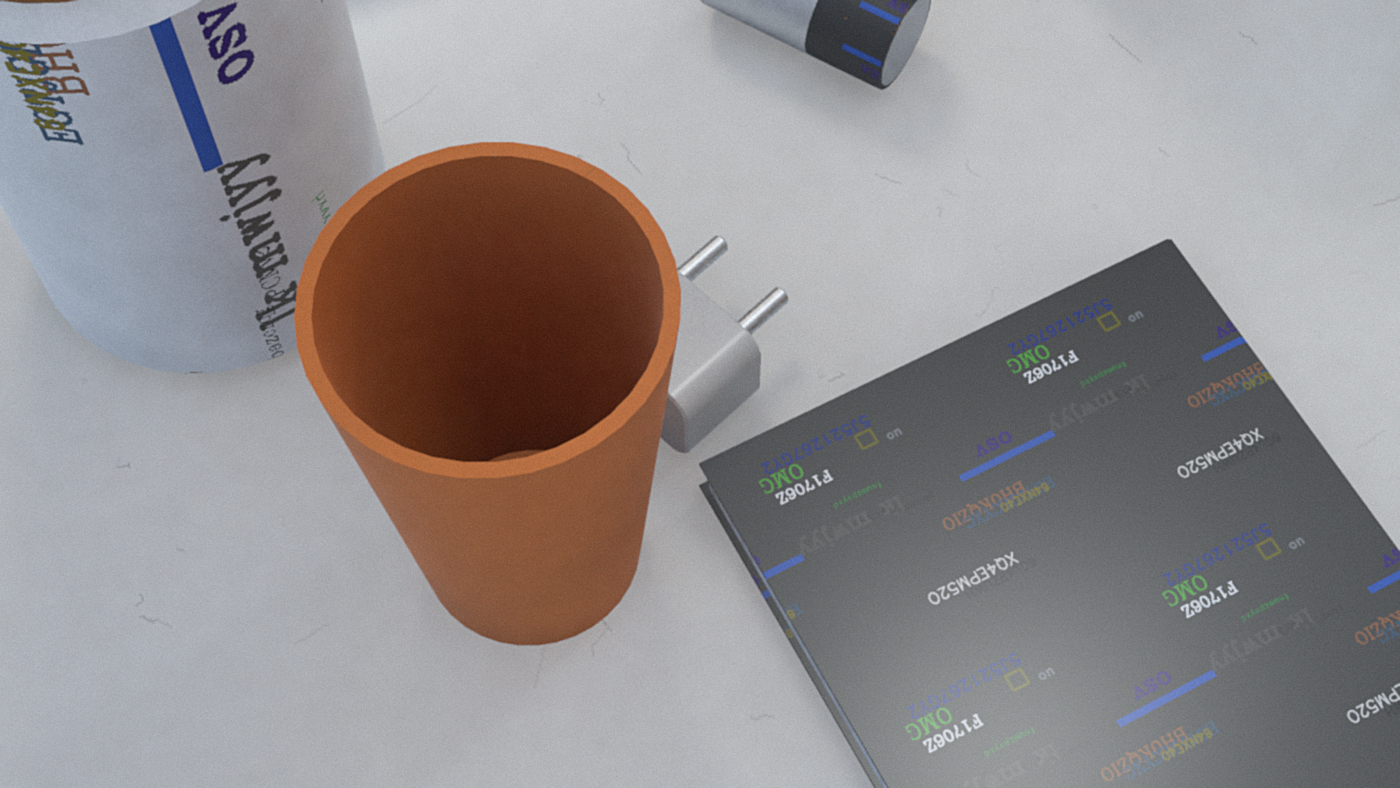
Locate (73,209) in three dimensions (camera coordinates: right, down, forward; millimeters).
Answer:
(-123, -36, 428)

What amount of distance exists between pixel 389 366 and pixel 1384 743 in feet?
0.70

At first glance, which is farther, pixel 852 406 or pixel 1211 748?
pixel 852 406

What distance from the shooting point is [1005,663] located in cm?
44.8

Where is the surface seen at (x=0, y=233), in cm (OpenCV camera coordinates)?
(-16.3, -3.7, 51.1)

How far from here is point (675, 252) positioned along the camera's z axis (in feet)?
1.67

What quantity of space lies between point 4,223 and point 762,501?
0.19 m

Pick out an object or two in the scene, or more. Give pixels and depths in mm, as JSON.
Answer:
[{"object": "cup", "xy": [497, 365], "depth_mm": 451}]

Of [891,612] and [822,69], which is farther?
[822,69]

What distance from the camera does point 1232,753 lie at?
0.44 metres

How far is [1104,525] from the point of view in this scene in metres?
0.46

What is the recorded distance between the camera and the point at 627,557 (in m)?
0.45

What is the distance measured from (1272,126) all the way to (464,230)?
0.21 metres

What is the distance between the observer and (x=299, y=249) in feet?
1.51

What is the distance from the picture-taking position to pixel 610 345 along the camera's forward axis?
431 mm

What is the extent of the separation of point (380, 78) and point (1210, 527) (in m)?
0.22

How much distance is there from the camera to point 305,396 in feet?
1.61

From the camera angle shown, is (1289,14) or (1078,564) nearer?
(1078,564)
